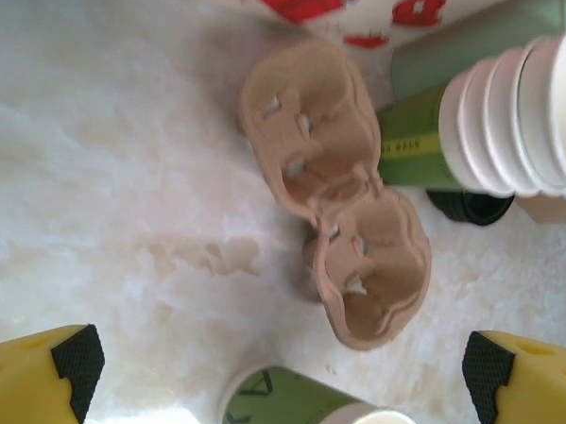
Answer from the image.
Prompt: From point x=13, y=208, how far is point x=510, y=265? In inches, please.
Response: 19.8

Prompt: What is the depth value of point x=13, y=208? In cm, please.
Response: 18.7

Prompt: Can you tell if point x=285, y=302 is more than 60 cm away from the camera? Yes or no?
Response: No.

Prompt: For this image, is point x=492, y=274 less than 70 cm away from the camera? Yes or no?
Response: Yes.

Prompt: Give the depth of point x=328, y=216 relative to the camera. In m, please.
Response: 0.249

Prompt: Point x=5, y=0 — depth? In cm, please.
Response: 18.5

